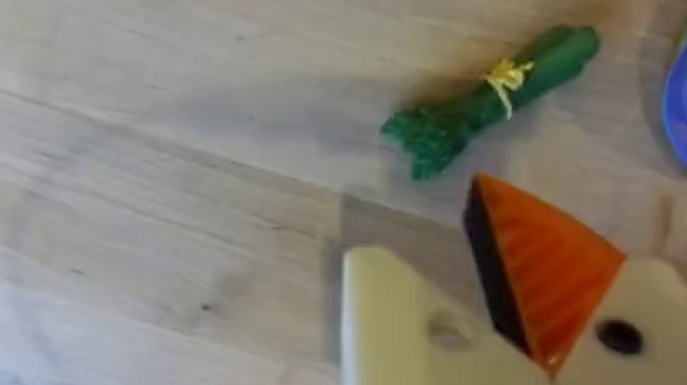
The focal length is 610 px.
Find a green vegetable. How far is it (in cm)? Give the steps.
Location: (492, 100)
Endpoints: (405, 151), (591, 27)
Size in the image = sqrt((591 - 405)^2 + (151 - 27)^2) = 224 px
Actual size: about 11.0 cm
Depth = focal length * actual size / size in the image = 610 * 11.0 / 224 = 30.0 cm
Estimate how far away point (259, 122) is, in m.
0.313
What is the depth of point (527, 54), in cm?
30.6
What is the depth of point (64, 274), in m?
0.313
